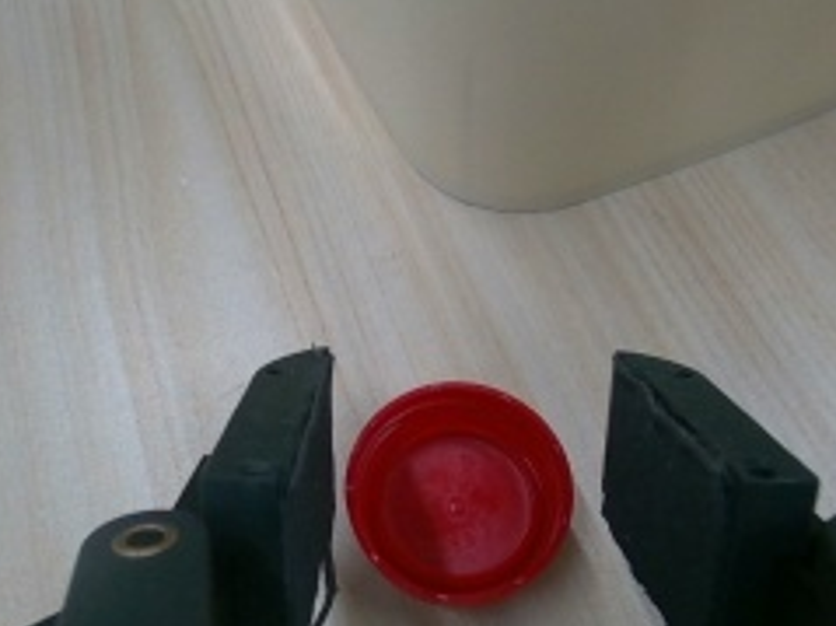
object width the red cap: 3.3 centimetres
the cream plastic tub distance from viewpoint: 10.9 centimetres
